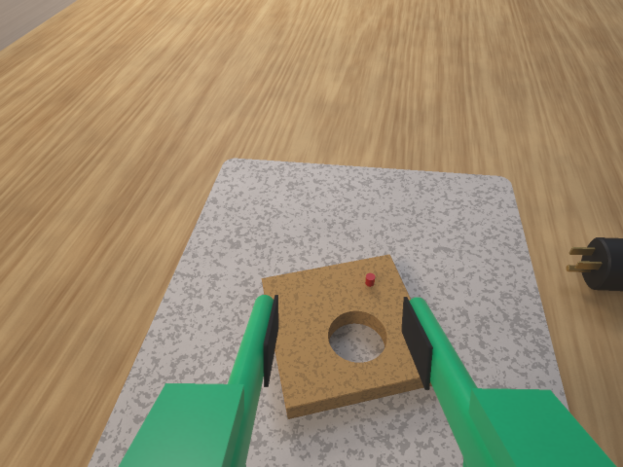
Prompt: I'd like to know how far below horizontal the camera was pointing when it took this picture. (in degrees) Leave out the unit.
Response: 46

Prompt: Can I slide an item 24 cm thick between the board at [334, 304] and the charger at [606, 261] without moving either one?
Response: no

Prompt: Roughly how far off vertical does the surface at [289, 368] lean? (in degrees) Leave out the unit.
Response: 90

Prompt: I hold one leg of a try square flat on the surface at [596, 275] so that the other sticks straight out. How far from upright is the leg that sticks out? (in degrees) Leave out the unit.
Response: 90

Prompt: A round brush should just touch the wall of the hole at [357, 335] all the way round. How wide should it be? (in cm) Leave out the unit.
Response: 4

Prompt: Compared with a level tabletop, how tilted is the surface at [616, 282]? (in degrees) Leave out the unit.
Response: 89

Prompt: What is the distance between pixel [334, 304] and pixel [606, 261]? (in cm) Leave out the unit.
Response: 18

